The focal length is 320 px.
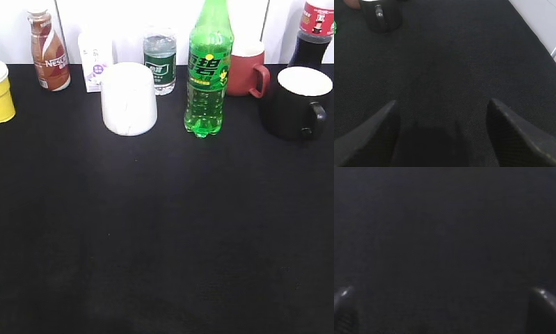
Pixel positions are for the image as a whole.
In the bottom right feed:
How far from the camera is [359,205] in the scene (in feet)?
1.276

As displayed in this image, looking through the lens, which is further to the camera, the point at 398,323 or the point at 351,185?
the point at 351,185

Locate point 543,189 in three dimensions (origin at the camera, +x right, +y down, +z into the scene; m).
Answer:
(0.131, -0.081, 0.424)

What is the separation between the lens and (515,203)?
404 mm

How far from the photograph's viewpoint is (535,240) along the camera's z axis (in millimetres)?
367

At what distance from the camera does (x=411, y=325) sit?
297mm

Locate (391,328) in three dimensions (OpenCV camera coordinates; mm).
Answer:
(-48, 71, 294)

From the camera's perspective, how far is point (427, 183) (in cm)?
42.1

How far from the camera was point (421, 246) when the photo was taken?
1.159ft

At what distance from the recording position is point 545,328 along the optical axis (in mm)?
96

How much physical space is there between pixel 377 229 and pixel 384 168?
4.47 inches

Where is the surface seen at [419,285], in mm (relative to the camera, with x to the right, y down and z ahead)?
(-26, 34, 323)

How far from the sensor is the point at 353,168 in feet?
1.421

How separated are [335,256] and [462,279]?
0.137 metres

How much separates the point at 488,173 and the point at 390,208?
0.488 feet

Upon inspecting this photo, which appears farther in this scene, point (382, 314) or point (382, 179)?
point (382, 179)

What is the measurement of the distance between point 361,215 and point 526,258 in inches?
7.73

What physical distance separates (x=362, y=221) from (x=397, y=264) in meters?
0.078

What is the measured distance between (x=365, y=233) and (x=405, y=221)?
0.157 feet

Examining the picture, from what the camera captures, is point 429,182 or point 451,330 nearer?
point 451,330

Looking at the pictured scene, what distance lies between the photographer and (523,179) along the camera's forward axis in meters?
0.436
